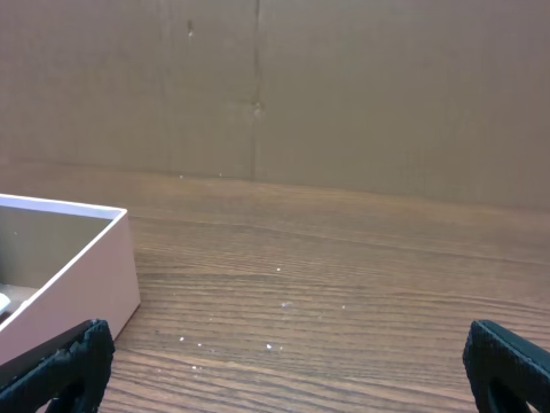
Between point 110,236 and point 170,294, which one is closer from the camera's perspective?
point 110,236

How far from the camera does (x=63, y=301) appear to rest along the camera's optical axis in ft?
0.795

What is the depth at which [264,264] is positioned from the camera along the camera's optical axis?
42.8 centimetres

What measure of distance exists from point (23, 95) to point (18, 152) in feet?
0.351

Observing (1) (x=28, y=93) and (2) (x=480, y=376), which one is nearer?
(2) (x=480, y=376)

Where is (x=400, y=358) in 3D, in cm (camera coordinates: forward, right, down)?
(31.7, 10.8, 13.1)

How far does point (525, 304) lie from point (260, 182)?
40.6cm

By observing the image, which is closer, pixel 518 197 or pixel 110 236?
pixel 110 236

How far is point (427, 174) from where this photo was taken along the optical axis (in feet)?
1.943

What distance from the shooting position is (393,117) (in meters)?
0.558

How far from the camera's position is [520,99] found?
1.714ft

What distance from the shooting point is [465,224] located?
0.537m

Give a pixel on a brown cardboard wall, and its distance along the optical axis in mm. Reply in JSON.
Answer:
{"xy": [378, 92], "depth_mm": 544}

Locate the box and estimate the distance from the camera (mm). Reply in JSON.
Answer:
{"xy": [70, 288], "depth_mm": 248}

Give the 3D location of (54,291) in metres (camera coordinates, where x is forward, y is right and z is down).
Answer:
(0.232, -0.137, 0.053)

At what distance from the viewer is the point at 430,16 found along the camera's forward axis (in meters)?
0.491

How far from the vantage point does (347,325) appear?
349mm

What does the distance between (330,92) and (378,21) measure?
114 millimetres

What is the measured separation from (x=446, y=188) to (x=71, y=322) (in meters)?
0.552
